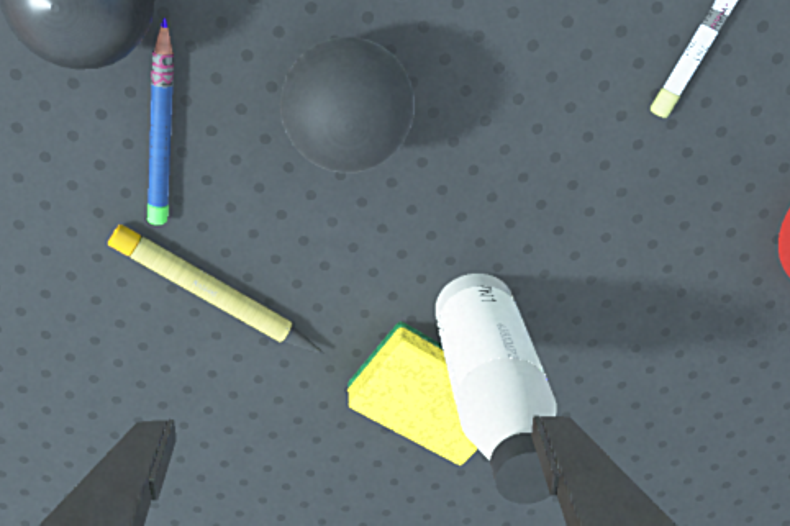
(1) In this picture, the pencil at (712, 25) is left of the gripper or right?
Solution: Right
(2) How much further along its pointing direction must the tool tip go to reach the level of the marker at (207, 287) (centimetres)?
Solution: 28.5 cm
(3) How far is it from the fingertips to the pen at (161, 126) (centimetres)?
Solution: 30.4 cm
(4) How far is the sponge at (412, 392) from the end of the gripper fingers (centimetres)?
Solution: 34.5 cm
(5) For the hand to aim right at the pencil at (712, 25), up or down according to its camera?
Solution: Up
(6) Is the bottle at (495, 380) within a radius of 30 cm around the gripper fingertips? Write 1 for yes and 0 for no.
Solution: 1
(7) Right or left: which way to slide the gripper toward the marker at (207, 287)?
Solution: Left
